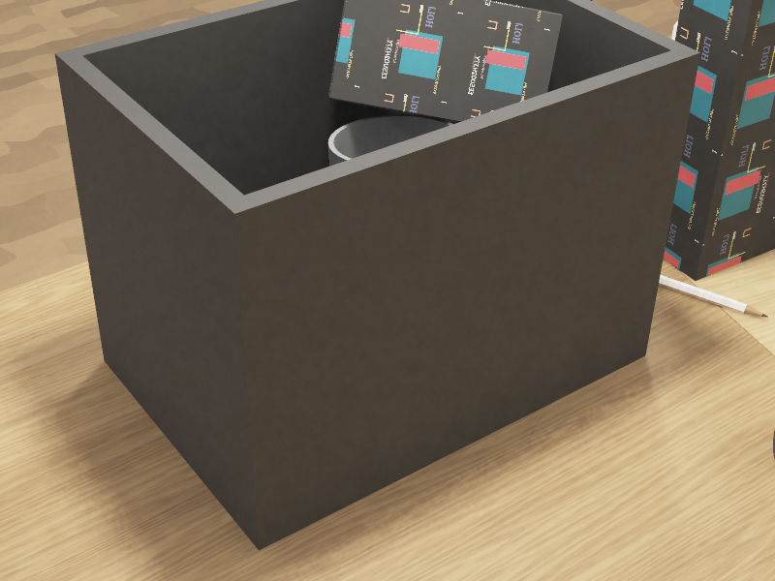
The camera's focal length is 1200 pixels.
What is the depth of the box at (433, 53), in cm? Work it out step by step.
Real size ~ 12.4 cm
Edge pixels: (339, 37), (550, 74)
Size in pixels = sqrt((550 - 339)**2 + (74 - 37)**2) = 214 px
Depth = focal length * real size / size in pixels = 1200 * 12.4 / 214 = 69.5 cm
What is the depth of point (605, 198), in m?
0.69
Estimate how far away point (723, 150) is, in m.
0.81
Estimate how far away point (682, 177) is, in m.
0.85
